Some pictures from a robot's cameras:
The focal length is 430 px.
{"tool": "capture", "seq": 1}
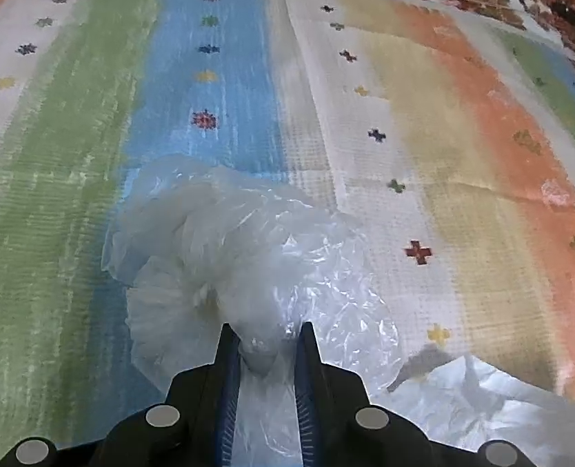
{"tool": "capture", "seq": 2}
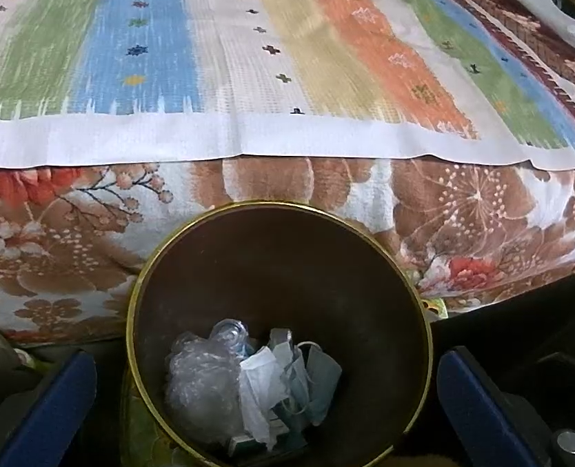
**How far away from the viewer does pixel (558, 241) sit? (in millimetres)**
525 mm

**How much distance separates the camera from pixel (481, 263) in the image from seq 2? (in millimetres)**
510 mm

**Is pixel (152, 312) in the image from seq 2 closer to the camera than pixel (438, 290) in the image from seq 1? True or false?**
false

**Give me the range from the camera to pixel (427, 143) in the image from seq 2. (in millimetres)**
409 mm

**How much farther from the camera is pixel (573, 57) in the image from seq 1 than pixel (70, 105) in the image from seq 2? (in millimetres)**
349 mm

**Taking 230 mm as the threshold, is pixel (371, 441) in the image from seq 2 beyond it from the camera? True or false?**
true

